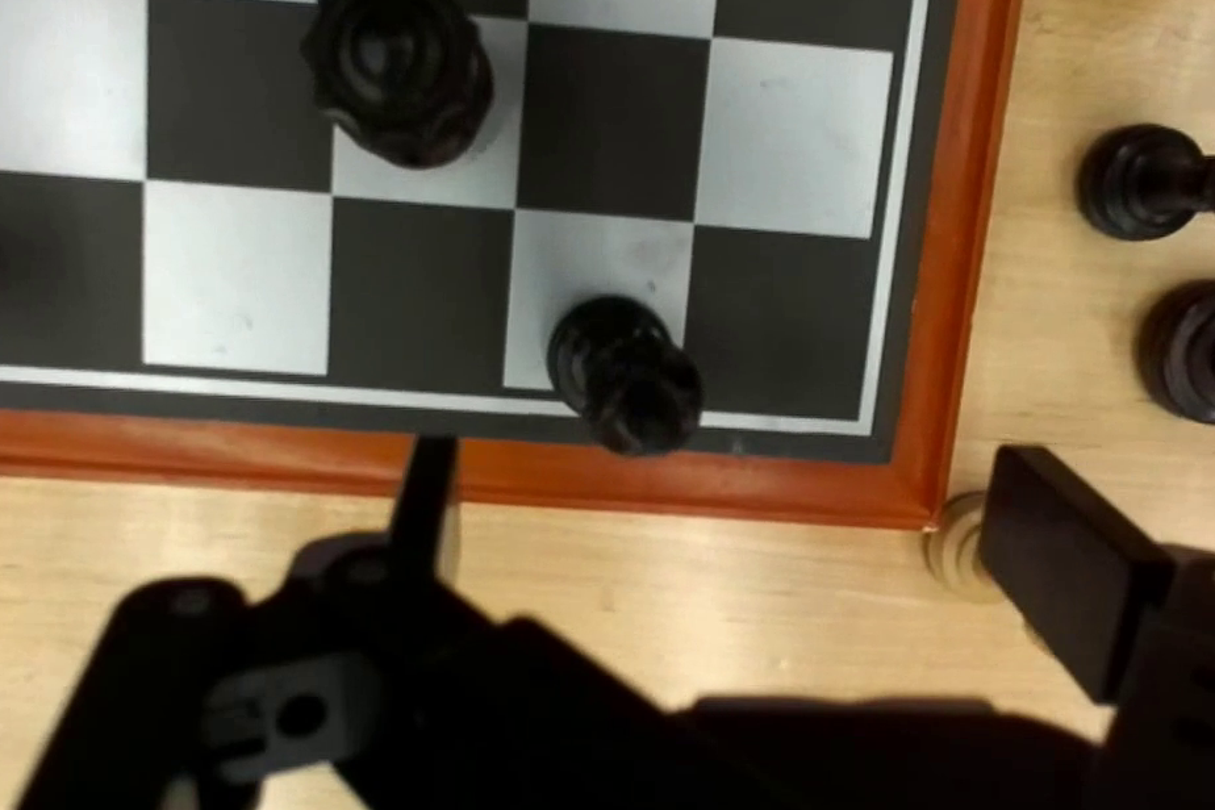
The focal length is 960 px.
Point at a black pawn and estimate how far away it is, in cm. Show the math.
Position in the image: (626, 375)
Opposite edges: (578, 416), (672, 340)
Size in the image = √((672 − 578)² + (416 − 340)²) = 121 px
Actual size ≈ 2.3 cm
Depth = focal length × actual size / size in the image = 960 × 2.3 / 121 = 18.2 cm
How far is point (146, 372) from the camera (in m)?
0.22
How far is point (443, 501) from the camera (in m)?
0.13
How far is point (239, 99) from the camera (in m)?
0.21
